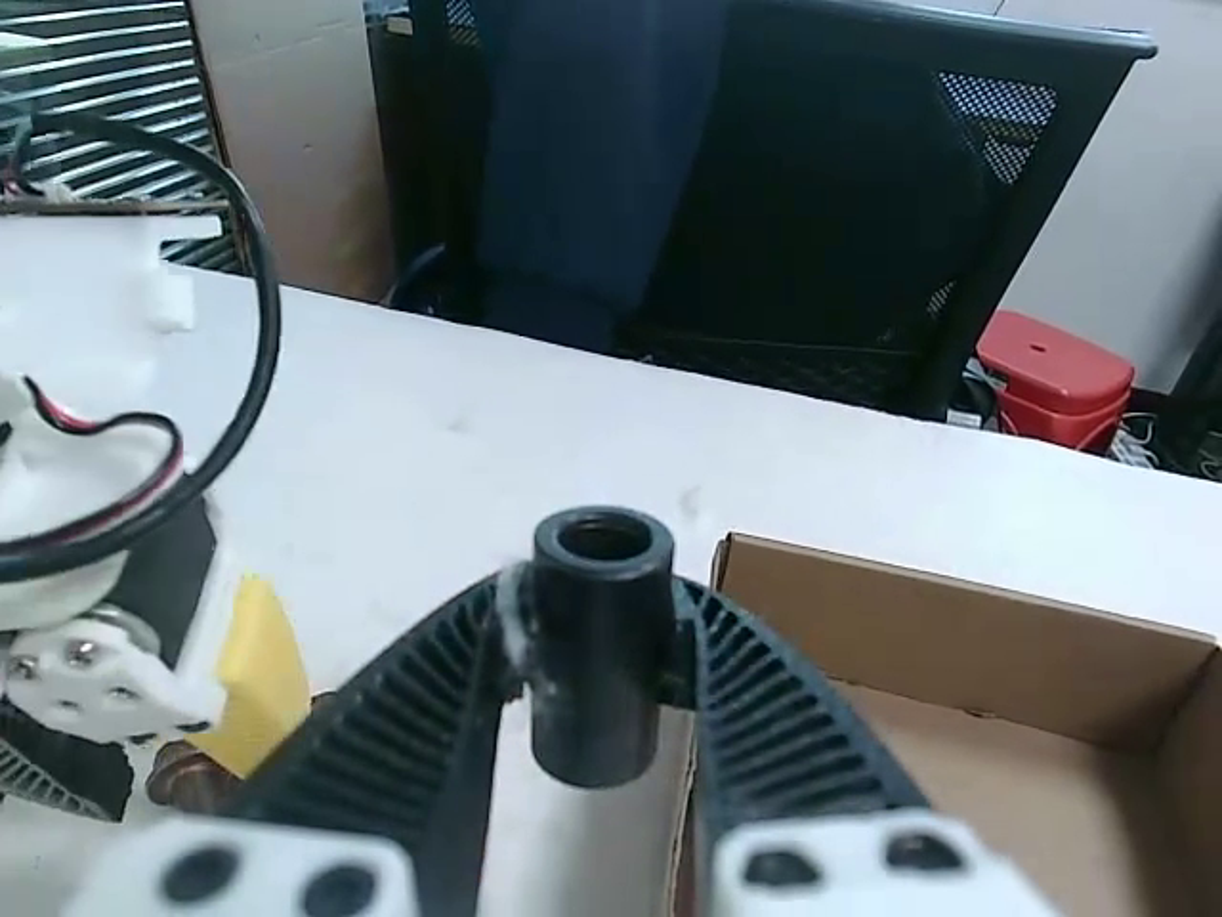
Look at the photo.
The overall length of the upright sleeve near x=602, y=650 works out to 4.0 cm.
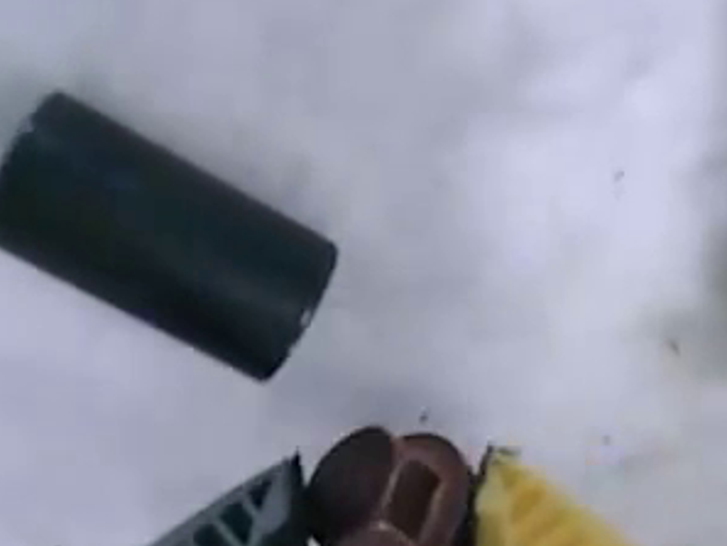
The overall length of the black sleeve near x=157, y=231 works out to 3.5 cm.
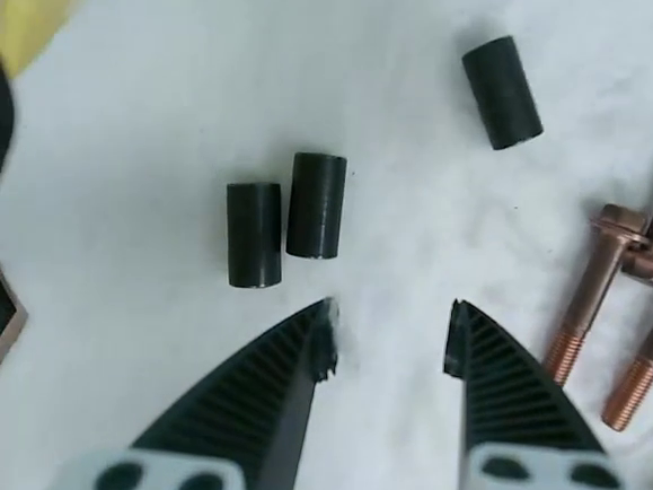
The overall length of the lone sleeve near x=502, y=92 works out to 3.4 cm.
